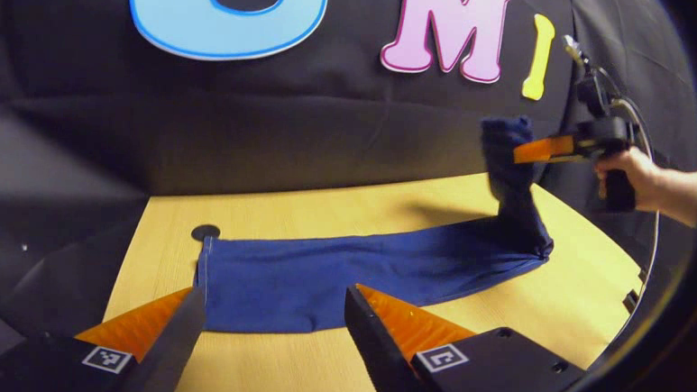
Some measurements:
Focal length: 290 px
Q: Which is at less depth: pixel (165, 229) or pixel (114, 54)? Format: JSON
A: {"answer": "pixel (114, 54)"}
Q: Pixel (396, 159) — depth? [centimetres] Format: JSON
A: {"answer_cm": 65.0}
Q: Find the depth of pixel (184, 225). [centimetres] Format: JSON
A: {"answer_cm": 48.5}
Q: Please report the distance between the lens and pixel (482, 48). [centimetres] Format: JSON
A: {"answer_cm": 49.5}
Q: how far is it pixel (396, 159) to pixel (114, 54)
[centimetres] Format: JSON
A: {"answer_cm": 59.8}
Q: Give the depth of pixel (440, 292) relative to the camera. [centimetres] Format: JSON
A: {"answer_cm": 43.9}
